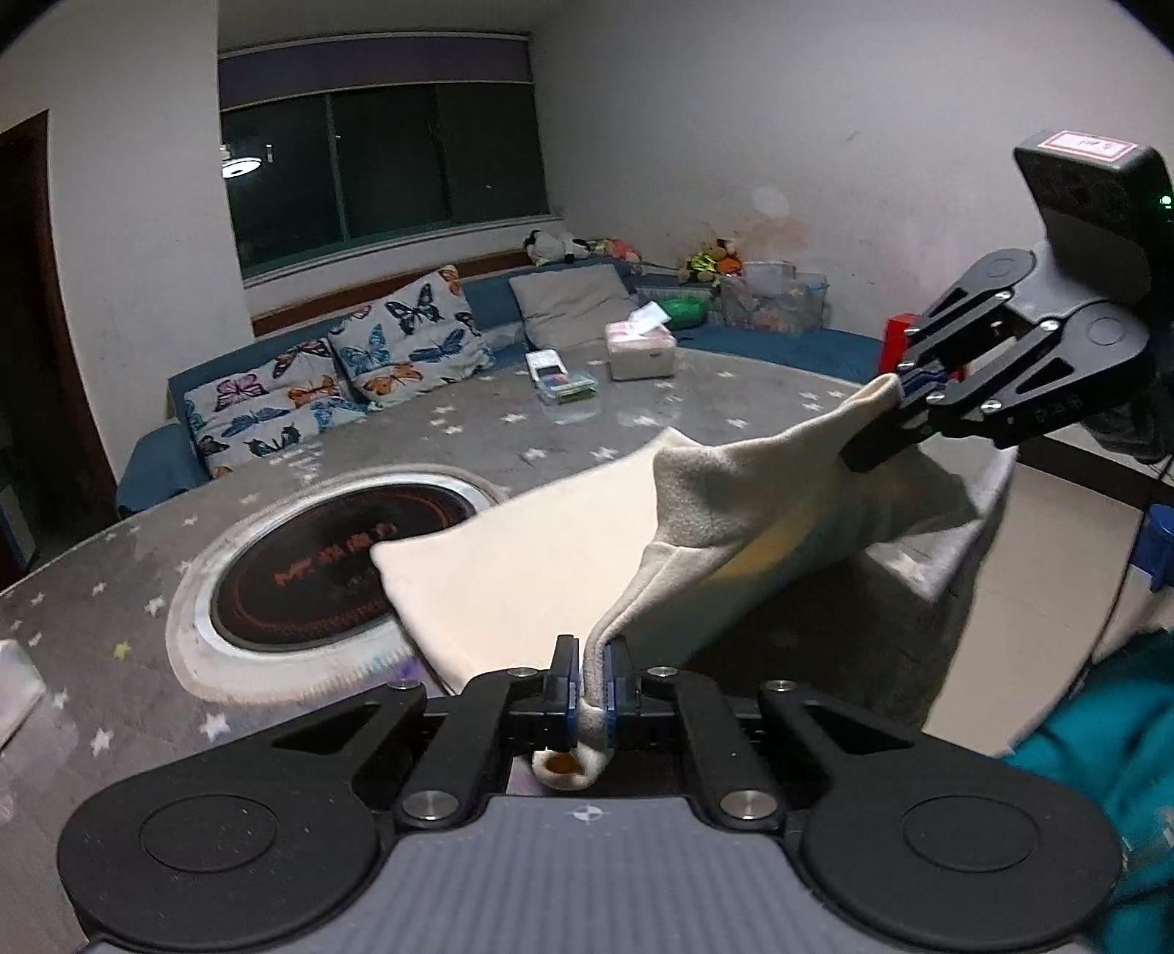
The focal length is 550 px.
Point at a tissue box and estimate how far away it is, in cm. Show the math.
Location: (633, 356)
Opposite edges: (607, 352), (676, 346)
Span in the image = sqrt((676 - 607)^2 + (352 - 346)^2) = 69 px
Actual span: about 9.0 cm
Distance = focal length * actual span / span in the image = 550 * 9.0 / 69 = 71.7 cm
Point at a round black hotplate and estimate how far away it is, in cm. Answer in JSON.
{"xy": [303, 588], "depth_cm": 37.2}
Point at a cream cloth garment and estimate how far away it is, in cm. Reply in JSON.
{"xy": [596, 571], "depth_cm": 33.2}
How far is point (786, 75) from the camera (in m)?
1.685
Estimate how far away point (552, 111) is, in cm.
275.5
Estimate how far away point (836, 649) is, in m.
0.261
